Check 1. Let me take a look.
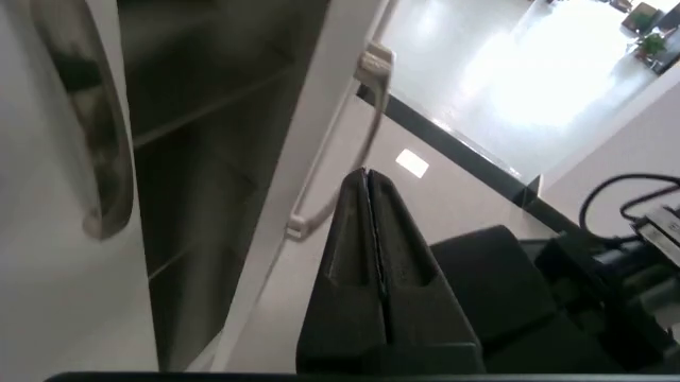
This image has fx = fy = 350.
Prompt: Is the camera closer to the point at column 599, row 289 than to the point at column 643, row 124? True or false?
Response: true

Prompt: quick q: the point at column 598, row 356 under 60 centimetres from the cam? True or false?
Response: true

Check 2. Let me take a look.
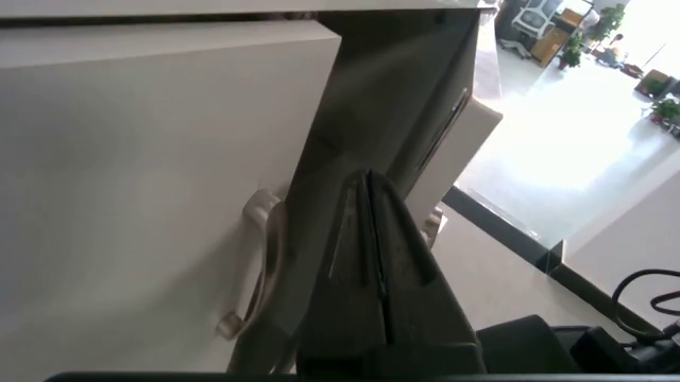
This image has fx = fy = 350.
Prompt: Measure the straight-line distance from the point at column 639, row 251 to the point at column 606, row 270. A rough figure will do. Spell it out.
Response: thirteen centimetres

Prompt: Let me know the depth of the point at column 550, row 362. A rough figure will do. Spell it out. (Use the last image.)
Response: twenty-eight centimetres

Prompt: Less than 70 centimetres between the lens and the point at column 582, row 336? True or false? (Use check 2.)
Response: true

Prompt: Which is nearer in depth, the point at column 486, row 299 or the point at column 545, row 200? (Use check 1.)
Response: the point at column 486, row 299

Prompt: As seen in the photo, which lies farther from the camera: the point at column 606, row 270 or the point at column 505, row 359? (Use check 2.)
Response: the point at column 606, row 270

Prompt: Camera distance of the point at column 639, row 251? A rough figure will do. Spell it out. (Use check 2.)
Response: one hundred twenty-six centimetres

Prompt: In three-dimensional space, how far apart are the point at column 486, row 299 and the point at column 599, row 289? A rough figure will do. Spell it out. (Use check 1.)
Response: ten centimetres

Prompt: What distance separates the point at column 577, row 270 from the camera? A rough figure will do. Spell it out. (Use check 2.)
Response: one hundred thirty-six centimetres

